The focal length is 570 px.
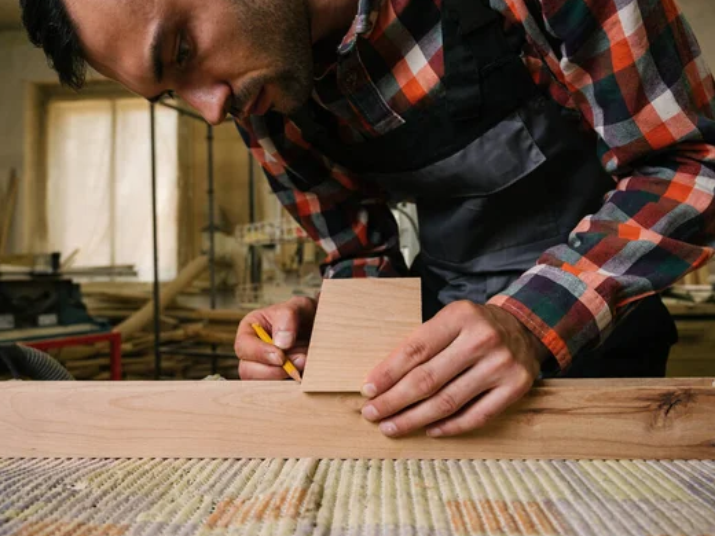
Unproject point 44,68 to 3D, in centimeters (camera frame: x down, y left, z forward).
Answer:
(-172, 269, 488)

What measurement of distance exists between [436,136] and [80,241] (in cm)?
463

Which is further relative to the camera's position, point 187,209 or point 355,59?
point 187,209

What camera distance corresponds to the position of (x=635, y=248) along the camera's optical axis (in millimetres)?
728

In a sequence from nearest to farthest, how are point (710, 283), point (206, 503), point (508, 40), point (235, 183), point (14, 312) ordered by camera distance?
point (206, 503), point (508, 40), point (14, 312), point (710, 283), point (235, 183)

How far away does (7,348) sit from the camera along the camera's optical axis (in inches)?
42.1

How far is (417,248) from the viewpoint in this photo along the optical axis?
2386 mm

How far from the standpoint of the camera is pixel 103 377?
10.0 ft

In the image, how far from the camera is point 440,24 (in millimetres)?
882

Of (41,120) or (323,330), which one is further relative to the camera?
(41,120)

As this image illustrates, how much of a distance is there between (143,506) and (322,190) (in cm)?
82

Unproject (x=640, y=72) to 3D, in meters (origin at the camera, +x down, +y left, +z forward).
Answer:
(-0.24, -0.35, 0.72)

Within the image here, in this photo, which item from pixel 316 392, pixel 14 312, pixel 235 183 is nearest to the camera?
pixel 316 392

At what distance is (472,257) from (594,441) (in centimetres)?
50

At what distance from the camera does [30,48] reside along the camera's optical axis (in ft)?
16.2

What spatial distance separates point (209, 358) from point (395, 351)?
9.97 feet

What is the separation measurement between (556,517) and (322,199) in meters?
0.87

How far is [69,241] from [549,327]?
4.98 metres

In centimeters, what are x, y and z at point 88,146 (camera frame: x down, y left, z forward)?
(-105, 232, 490)

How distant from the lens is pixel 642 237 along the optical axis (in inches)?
28.8

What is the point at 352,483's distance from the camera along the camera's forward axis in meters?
0.59

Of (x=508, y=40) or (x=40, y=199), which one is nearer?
(x=508, y=40)

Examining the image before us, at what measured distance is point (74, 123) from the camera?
16.2 feet
